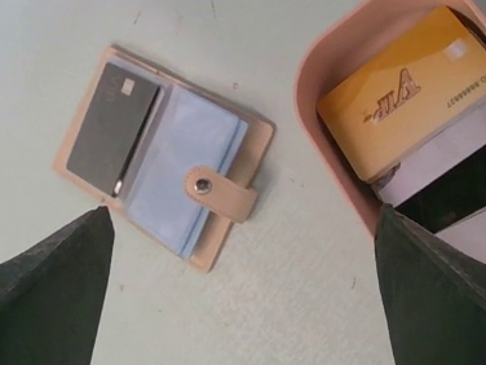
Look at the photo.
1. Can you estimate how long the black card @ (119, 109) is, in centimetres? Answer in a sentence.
The true length of the black card @ (119, 109), not its pixel size, is 8.5 cm.
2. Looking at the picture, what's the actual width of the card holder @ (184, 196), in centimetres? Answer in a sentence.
The card holder @ (184, 196) measures 10.2 cm across.
